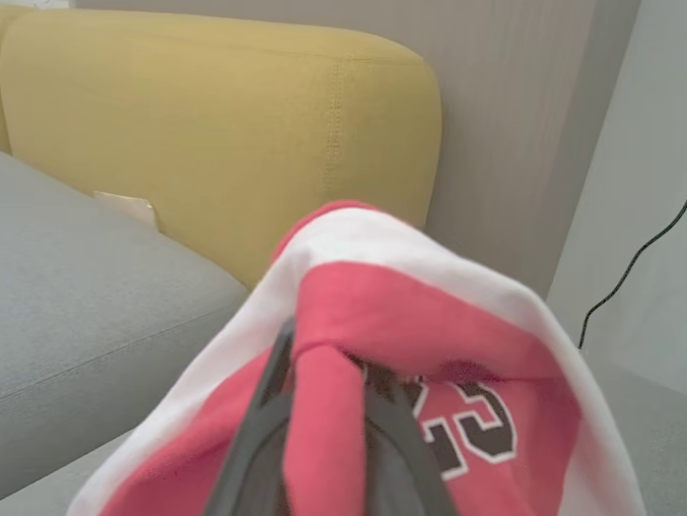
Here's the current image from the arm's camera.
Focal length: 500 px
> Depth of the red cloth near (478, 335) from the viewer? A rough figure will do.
96 millimeters
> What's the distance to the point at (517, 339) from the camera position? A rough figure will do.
101 millimeters
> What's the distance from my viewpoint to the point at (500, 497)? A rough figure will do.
90 millimeters
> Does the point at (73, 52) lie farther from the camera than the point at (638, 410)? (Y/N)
Y
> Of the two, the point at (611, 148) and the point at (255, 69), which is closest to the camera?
the point at (255, 69)
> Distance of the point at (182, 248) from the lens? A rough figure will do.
790 millimeters
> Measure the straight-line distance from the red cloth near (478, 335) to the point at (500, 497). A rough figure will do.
30 millimeters
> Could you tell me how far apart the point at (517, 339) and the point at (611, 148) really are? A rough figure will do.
982 millimeters
